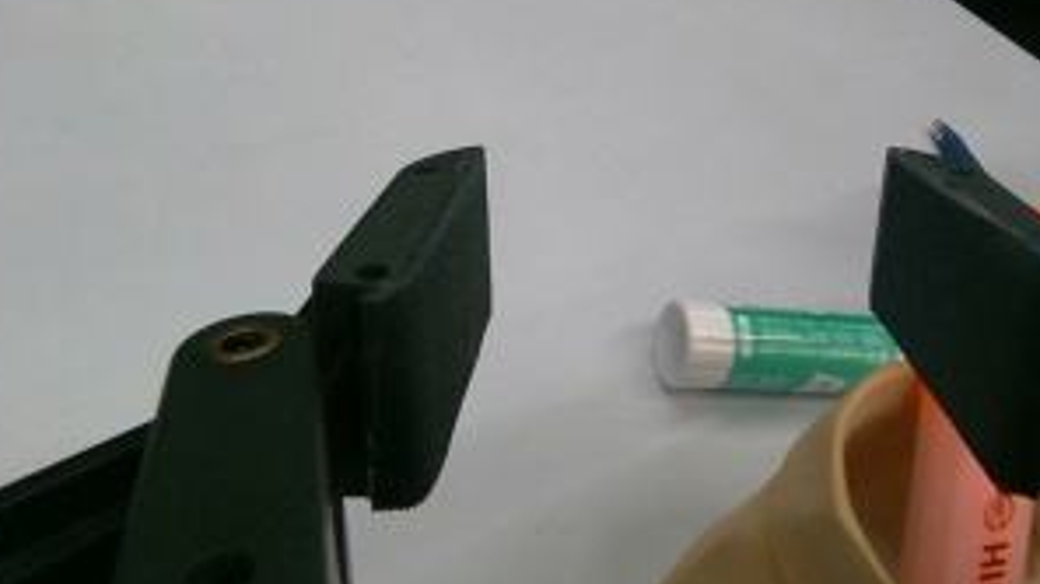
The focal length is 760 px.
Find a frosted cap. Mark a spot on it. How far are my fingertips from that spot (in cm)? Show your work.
Where the fingertips would meet: at (701, 213), depth ≈ 11.2 cm
Frosted cap: at (698, 340), depth ≈ 21.1 cm
Forward = object depth - fingertip depth = 21.1 - 11.2 = 9.9 cm
Right of the fingertips ≈ 0.8 cm
Down from the fingertips ≈ 3.7 cm
Straight-line distance = sqrt(forward^2 + right^2 + down^2) = sqrt(9.9^2 + 0.8^2 + 3.7^2) = 10.6 cm
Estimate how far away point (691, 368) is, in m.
0.21
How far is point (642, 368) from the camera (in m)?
0.23
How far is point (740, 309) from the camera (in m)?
0.22
